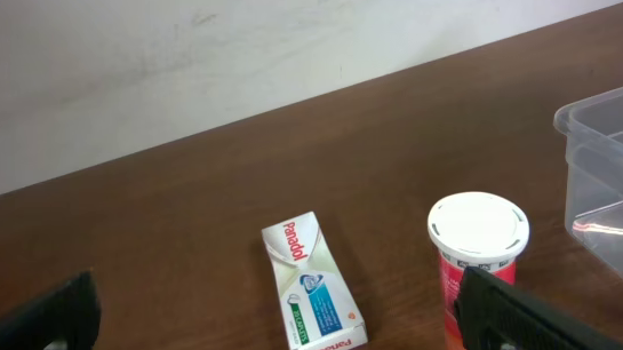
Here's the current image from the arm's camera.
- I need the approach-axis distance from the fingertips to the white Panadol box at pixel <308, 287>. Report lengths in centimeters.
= 13.1
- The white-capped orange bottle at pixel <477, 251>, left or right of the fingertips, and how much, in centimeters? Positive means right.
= 7.3
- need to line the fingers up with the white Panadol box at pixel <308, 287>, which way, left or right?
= right
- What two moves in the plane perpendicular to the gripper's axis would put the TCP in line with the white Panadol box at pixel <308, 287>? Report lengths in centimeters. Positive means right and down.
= (2.0, 13.3)
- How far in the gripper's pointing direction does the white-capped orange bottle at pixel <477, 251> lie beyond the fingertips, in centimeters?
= 3.6
